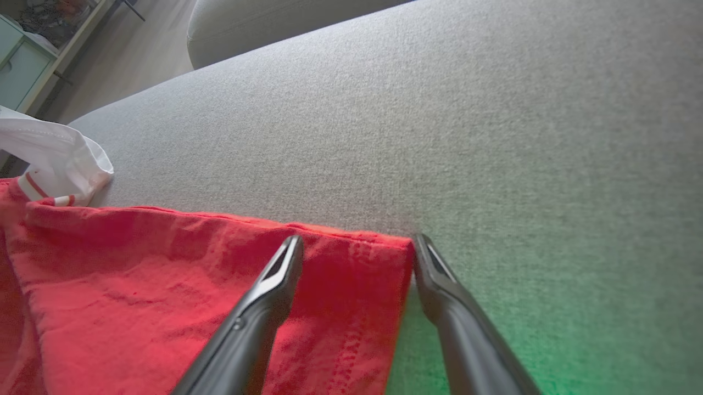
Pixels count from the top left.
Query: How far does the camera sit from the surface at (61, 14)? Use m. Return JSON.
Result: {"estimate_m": 1.689}
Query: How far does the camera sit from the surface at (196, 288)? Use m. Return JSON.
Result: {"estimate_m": 0.154}
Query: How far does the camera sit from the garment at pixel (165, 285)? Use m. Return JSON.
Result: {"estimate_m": 0.162}
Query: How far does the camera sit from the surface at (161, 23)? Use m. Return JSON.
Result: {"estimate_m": 1.934}
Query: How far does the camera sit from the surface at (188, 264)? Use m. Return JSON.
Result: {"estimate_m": 0.164}
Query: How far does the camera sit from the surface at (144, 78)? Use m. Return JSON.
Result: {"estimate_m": 1.642}
